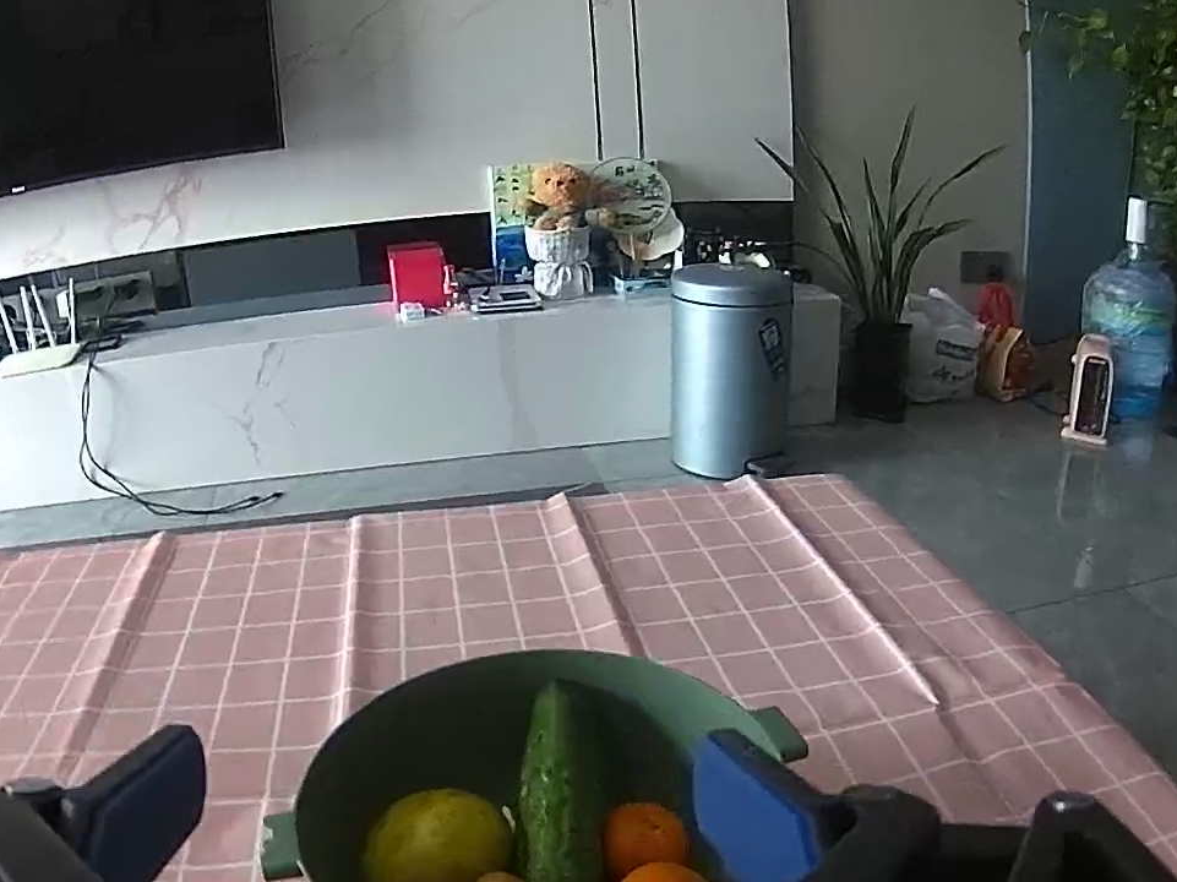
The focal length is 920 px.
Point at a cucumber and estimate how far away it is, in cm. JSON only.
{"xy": [556, 800], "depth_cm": 37.5}
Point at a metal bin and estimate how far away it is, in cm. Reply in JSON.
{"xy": [728, 384], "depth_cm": 170.3}
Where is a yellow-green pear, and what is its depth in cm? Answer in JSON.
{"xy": [437, 837], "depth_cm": 35.6}
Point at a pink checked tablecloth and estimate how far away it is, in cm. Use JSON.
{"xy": [345, 604], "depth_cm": 64.6}
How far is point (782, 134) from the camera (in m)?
1.977
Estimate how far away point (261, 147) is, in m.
1.809
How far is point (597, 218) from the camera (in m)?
1.929
